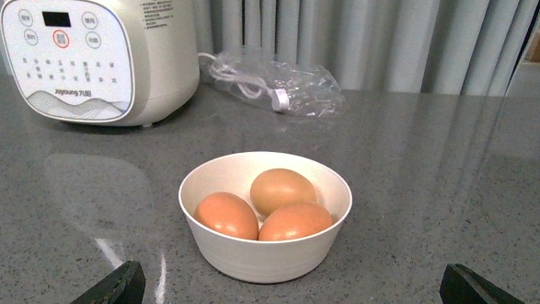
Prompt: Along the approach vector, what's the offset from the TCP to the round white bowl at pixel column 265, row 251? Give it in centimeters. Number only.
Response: 8.8

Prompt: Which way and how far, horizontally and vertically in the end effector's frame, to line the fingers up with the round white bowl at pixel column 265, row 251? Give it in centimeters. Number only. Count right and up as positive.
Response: (-0.3, -6.6)

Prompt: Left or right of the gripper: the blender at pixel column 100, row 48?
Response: left

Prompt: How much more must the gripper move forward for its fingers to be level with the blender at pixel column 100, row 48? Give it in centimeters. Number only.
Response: 33.2

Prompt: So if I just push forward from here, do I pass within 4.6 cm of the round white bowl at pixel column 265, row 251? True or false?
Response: False

